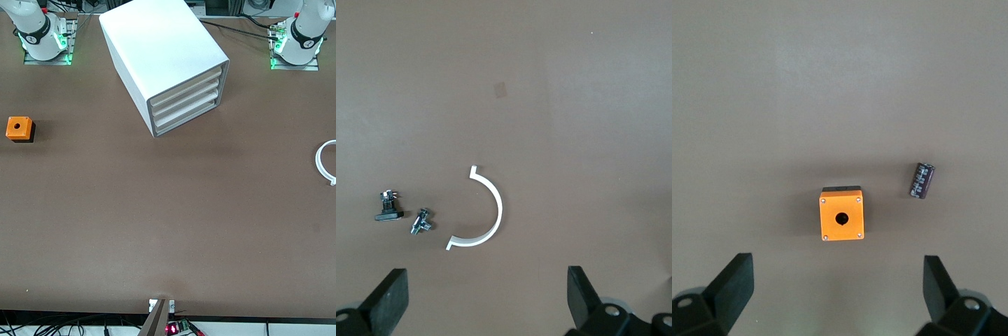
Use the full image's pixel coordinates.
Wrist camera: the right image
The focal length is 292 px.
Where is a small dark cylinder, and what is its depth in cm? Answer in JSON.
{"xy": [922, 180], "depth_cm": 52.3}
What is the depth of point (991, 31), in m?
0.50
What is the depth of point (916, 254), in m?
0.58
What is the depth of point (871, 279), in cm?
58.2
